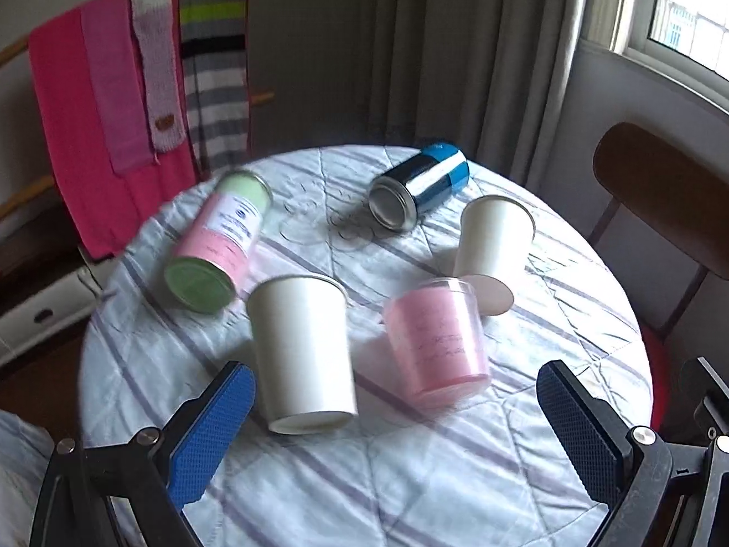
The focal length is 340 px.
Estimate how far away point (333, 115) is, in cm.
136.8
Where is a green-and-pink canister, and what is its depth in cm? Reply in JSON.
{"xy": [218, 244], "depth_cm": 23.6}
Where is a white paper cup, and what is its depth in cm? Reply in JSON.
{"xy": [304, 355], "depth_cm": 18.1}
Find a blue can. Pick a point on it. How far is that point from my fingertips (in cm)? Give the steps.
Where the fingertips would meet: pixel (392, 353), depth ≈ 13.1 cm
Blue can: pixel (420, 183), depth ≈ 32.1 cm
Forward = object depth - fingertip depth = 32.1 - 13.1 = 19.0 cm
Right of the fingertips ≈ 2.7 cm
Down from the fingertips ≈ -11.3 cm
Total distance = sqrt(forward^2 + right^2 + down^2) = sqrt(19.0^2 + 2.7^2 + (-11.3)^2) = 22.3 cm
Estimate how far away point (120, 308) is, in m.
0.244
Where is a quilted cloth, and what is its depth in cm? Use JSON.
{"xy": [401, 499], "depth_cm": 16.7}
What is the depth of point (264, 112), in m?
1.157
